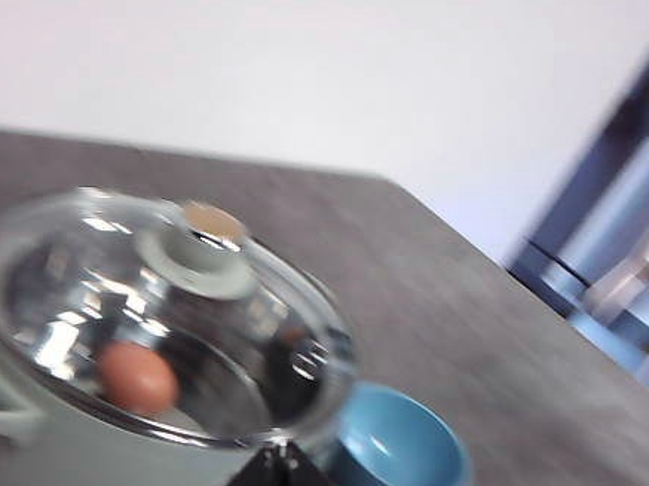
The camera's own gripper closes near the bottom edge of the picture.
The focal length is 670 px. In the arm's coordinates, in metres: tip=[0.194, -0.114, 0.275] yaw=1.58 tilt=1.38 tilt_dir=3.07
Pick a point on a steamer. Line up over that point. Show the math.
Steamer: at (77, 462)
Spot straight below the gripper: below the picture
Gap right in the picture ≈ -0.040 m
Gap up in the picture ≈ 0.141 m
Picture right, in the arm's axes = (cos(yaw), sin(yaw)) = (cos(1.58), sin(1.58)) = (-0.009, 1.000)
Picture up, in the arm's axes = (-sin(yaw), cos(yaw)) = (-1.000, -0.009)
Move = gap right · picture right + gap up · picture up = -0.040 · (-0.009, 1.000) + 0.141 · (-1.000, -0.009) = (-0.141, -0.041) m
New position = tip + move = (0.194, -0.114) + (-0.141, -0.041) = (0.053, -0.155) m
Distance to move = √((-0.141)² + (-0.041)²) = 0.147 m
Already lined up (within 0.02 m)? 0.147 ≥ 0.02, so no
